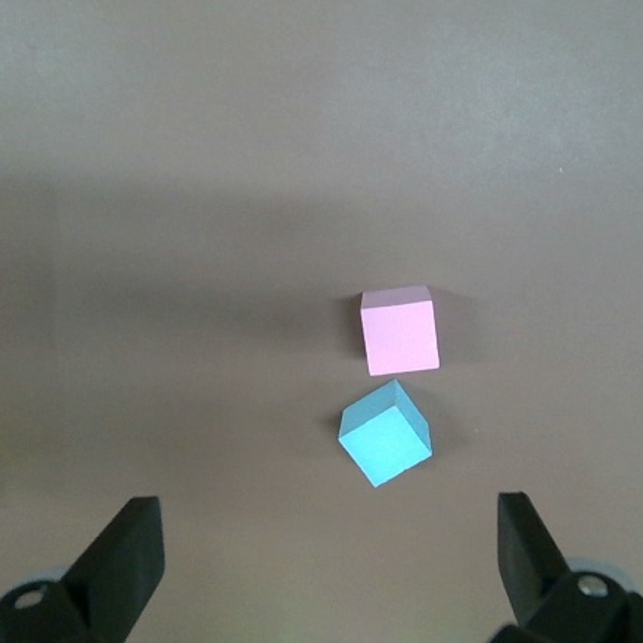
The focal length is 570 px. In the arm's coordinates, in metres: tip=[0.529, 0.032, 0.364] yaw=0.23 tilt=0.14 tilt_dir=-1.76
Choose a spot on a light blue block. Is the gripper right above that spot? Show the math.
Light blue block: pixel (384, 429)
Going straight down, the gripper lands at: (375, 260)
Offset right in the picture ≈ 0.008 m
Offset up in the picture ≈ -0.140 m
Picture right, in the arm's axes = (cos(yaw), sin(yaw)) = (cos(0.23), sin(0.23)) = (0.974, 0.228)
Picture up, in the arm's axes = (-sin(yaw), cos(yaw)) = (-0.228, 0.974)
Move = offset right · picture right + offset up · picture up = 0.008 · (0.974, 0.228) + (-0.140) · (-0.228, 0.974) = (0.040, -0.135) m
Goal = tip + move = (0.529, 0.032) + (0.040, -0.135) = (0.569, -0.103) m
Length of the move = √(0.040² + (-0.135)²) = 0.141 m
Lined up (within 0.02 m)? 0.141 ≥ 0.02, so no
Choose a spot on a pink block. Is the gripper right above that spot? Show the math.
Pink block: pixel (400, 334)
Going straight down, the gripper lands at: (375, 260)
Offset right in the picture ≈ 0.022 m
Offset up in the picture ≈ -0.049 m
Picture right, in the arm's axes = (cos(yaw), sin(yaw)) = (cos(0.23), sin(0.23)) = (0.974, 0.228)
Picture up, in the arm's axes = (-sin(yaw), cos(yaw)) = (-0.228, 0.974)
Move = offset right · picture right + offset up · picture up = 0.022 · (0.974, 0.228) + (-0.049) · (-0.228, 0.974) = (0.033, -0.043) m
Goal = tip + move = (0.529, 0.032) + (0.033, -0.043) = (0.562, -0.011) m
Length of the move = √(0.033² + (-0.043)²) = 0.054 m
Lined up (within 0.02 m)? 0.054 ≥ 0.02, so no
